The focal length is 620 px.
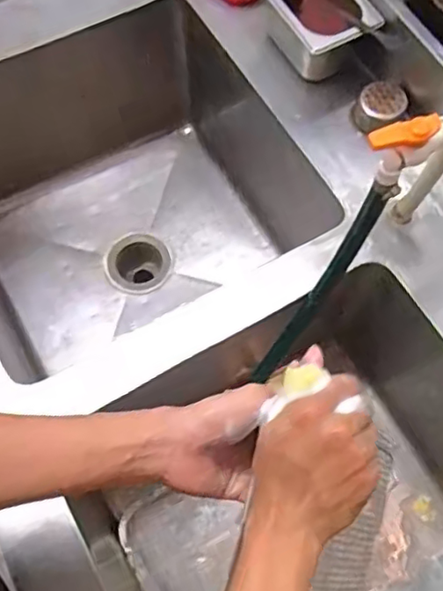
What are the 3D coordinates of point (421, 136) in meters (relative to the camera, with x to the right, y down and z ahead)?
(0.173, -0.137, 0.528)

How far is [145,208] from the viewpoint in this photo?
114.6 cm

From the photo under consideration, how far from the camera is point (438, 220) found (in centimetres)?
78.8

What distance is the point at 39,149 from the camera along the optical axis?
1072 mm

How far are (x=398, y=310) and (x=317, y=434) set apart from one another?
487 mm

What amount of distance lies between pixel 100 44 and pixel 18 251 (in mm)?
389

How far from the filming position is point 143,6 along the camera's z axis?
3.026 feet

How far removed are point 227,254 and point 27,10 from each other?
50.2 cm

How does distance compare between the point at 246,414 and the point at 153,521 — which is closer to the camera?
the point at 246,414

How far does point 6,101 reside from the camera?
0.96 metres

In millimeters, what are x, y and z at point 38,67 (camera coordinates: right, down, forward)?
(-271, -338, 926)

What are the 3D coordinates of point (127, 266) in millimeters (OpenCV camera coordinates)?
(-166, -51, 1106)

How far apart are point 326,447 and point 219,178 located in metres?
0.80

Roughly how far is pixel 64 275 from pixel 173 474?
0.67 meters

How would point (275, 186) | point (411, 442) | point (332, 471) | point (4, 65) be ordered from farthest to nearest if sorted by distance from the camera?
1. point (275, 186)
2. point (411, 442)
3. point (4, 65)
4. point (332, 471)

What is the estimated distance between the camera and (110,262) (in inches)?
43.36

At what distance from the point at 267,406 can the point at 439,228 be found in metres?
0.43

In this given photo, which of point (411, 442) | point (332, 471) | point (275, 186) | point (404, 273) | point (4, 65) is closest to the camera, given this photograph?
point (332, 471)

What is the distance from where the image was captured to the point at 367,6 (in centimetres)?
81.2

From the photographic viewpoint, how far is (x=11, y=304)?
105.8 cm

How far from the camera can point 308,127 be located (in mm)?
882

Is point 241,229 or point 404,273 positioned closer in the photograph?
point 404,273

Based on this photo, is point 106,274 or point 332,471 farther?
point 106,274
